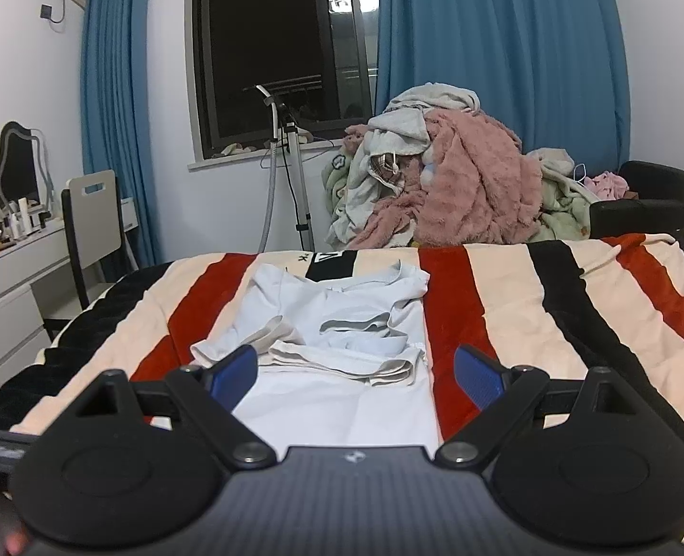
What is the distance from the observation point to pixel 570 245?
23.29 inches

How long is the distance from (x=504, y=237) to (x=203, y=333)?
100.7cm

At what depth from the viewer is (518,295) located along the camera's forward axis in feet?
1.635

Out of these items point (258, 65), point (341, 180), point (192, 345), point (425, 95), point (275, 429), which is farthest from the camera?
point (258, 65)

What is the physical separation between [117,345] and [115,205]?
1.161 metres

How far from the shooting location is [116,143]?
1614mm

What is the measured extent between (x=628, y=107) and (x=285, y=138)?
1872 millimetres

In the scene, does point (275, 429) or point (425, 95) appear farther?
point (425, 95)

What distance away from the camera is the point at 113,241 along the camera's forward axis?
1.319m

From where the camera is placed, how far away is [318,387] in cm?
34.6

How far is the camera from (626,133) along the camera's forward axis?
54.62 inches

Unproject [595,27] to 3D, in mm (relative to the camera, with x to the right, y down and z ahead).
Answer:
(1361, -1351, 1174)

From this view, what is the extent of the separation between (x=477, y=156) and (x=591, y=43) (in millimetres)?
1236

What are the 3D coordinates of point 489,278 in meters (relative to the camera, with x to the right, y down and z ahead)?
(0.242, 0.002, 0.551)

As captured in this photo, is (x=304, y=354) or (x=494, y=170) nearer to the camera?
(x=304, y=354)

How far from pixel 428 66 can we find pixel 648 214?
3.802ft

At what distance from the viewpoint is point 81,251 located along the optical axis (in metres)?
1.105

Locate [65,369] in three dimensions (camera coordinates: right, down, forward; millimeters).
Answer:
(-386, 130, 371)

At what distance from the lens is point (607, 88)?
1.316m

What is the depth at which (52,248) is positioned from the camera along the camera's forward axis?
3.511 ft

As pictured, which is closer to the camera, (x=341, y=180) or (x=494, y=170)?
(x=494, y=170)

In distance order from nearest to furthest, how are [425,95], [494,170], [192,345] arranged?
[192,345] → [494,170] → [425,95]

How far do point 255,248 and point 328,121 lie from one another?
77.1 centimetres
